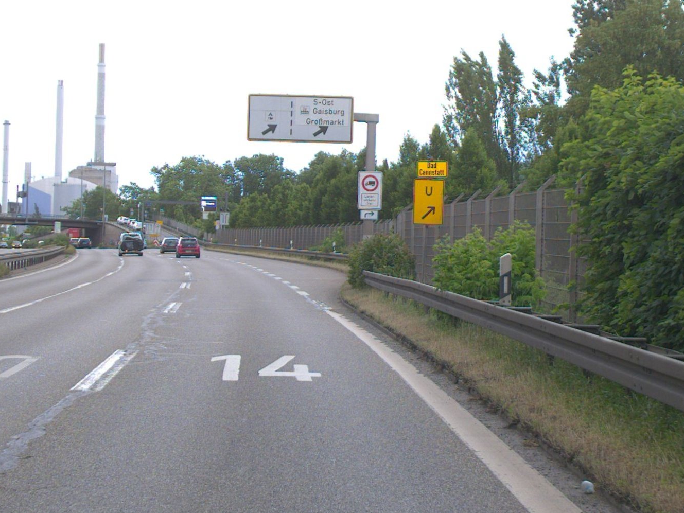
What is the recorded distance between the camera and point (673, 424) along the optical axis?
11.9m

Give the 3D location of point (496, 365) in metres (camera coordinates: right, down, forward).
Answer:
(1.58, 1.10, 18.03)

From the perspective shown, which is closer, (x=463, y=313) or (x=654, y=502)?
(x=654, y=502)

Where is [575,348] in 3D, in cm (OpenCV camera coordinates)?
(200, 78, 1513)

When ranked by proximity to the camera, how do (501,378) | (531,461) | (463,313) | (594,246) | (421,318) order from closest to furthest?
(531,461) < (501,378) < (594,246) < (463,313) < (421,318)

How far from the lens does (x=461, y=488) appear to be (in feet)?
35.1

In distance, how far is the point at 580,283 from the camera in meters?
21.4

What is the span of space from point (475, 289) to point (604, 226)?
6118 mm

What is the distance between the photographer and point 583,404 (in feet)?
45.5

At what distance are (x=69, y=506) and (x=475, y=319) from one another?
1405 cm

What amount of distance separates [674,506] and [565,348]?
22.1 feet

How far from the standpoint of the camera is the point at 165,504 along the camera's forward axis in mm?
10018

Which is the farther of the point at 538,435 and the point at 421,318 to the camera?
the point at 421,318

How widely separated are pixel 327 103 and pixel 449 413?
60.5 m

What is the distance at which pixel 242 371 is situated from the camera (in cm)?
1916

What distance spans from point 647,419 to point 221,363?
9207 mm

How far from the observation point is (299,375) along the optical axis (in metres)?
19.0

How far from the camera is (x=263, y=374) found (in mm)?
19029

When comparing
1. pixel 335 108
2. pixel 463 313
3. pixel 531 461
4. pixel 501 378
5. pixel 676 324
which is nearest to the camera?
pixel 531 461

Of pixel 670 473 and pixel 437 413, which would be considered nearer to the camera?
pixel 670 473

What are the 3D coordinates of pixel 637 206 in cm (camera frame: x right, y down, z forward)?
(273, -46, 1629)

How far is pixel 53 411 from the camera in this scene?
49.3ft

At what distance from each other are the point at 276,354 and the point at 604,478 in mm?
11683
